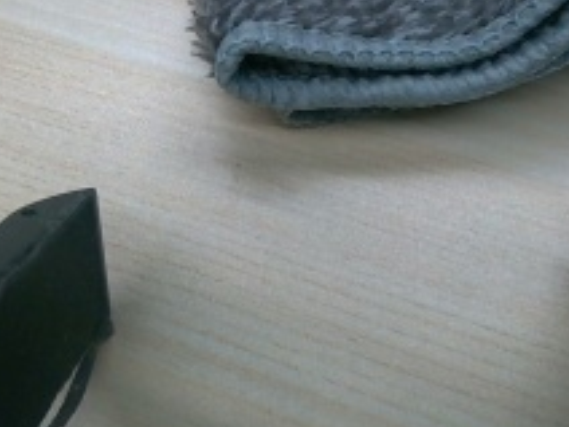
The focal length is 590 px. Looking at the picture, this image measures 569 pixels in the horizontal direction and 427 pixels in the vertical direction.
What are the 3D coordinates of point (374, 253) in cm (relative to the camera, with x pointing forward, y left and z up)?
(10.5, -1.6, -0.7)

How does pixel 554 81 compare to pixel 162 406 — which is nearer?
pixel 162 406

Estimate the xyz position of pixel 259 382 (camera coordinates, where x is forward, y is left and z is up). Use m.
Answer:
(0.097, 0.004, -0.027)

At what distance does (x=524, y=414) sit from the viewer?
93mm

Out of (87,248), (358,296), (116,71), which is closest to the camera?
(87,248)

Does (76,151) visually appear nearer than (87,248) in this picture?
No

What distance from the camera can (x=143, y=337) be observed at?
0.101m

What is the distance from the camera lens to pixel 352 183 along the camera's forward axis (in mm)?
111

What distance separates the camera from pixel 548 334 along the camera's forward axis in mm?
97

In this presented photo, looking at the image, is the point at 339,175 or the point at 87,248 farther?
the point at 339,175

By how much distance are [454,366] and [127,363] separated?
0.054m

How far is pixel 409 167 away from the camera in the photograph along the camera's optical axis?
0.112 metres

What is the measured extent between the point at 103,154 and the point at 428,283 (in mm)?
67

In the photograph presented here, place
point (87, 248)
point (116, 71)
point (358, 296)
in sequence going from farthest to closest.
point (116, 71)
point (358, 296)
point (87, 248)

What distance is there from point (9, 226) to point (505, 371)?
7.8 cm

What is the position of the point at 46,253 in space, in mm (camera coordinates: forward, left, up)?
(71, 28, -5)

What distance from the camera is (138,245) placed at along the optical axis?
10.8 cm

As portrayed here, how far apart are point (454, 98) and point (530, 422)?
5.6cm

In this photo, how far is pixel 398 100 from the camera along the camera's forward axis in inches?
4.07

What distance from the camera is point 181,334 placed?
10.0 cm

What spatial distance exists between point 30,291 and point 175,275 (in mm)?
38

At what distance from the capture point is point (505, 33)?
97 mm

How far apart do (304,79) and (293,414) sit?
5.6 cm
